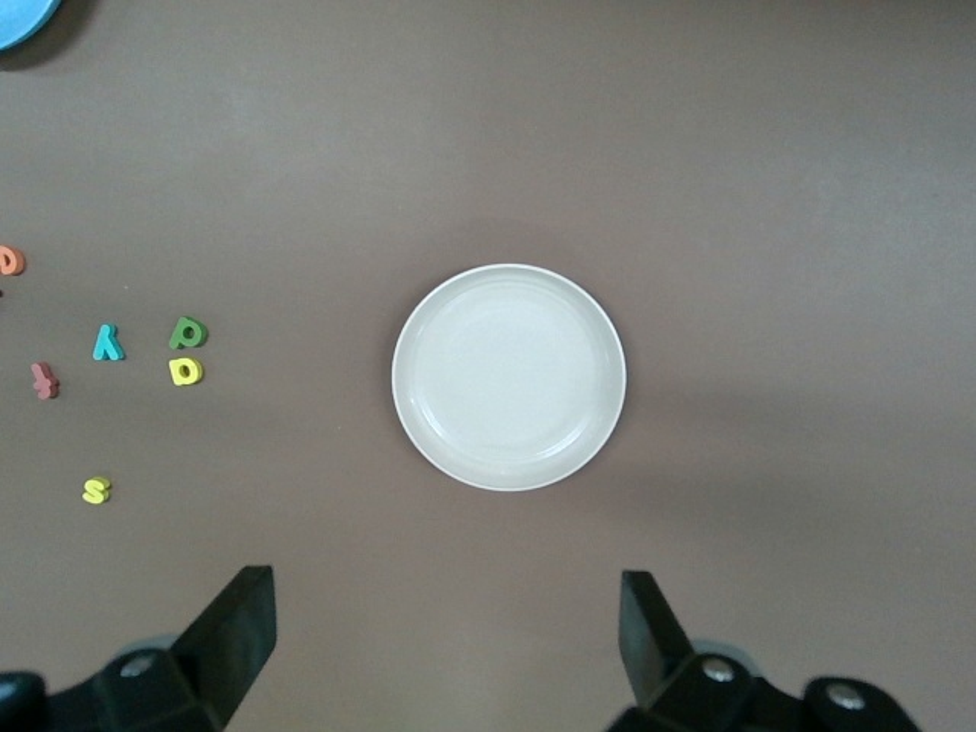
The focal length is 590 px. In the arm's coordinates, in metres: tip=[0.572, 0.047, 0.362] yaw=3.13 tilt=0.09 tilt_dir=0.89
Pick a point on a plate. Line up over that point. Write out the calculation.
Plate: at (510, 369)
Spot straight below the gripper: (497, 360)
Offset right in the image ≈ 0.011 m
Offset up in the image ≈ -0.008 m
Image right, in the arm's axes = (cos(yaw), sin(yaw)) = (cos(3.13), sin(3.13)) = (-1.000, 0.012)
Image up, in the arm's axes = (-sin(yaw), cos(yaw)) = (-0.012, -1.000)
Move = offset right · image right + offset up · image up = 0.011 · (-1.000, 0.012) + (-0.008) · (-0.012, -1.000) = (-0.011, 0.008) m
Goal = tip + move = (0.572, 0.047) + (-0.011, 0.008) = (0.561, 0.055) m
Length of the move = √((-0.011)² + 0.008²) = 0.014 m
Lined up to begin with (within 0.02 m)? 0.014 < 0.02, so yes
